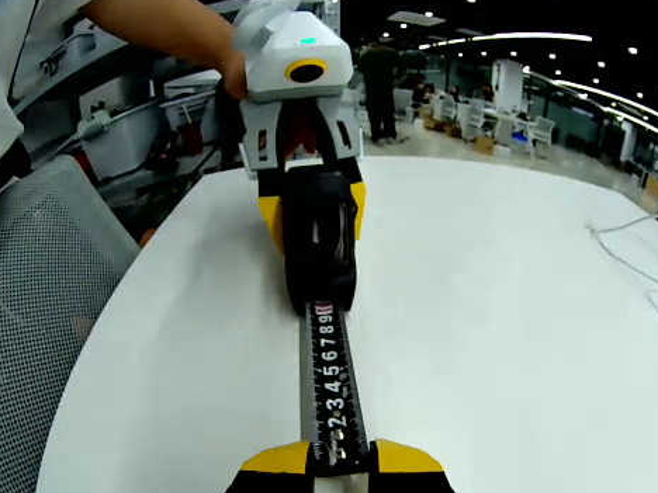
Guess how far the spot at pixel (214, 475) is from the lens.
A) 5.6 cm
B) 10.1 cm
C) 1.8 cm
D) 3.1 cm
Answer: B
what is distance of the spot at pixel (159, 266) to the camera
A) 54.9 cm
B) 27.7 cm
Answer: B
Would the spot at pixel (428, 172) be more than 20 cm from the camera in this shot?
A) No
B) Yes
Answer: B
depth from camera for the spot at pixel (407, 59)
A) 433.1 cm
B) 206.1 cm
Answer: A
For this image, is the camera closer to the spot at pixel (430, 176) or not, when compared with the spot at pixel (530, 374)?
A) No
B) Yes
Answer: A
How far back from the lens is the spot at pixel (114, 167)?
A) 69.0 cm
B) 109.4 cm
Answer: B
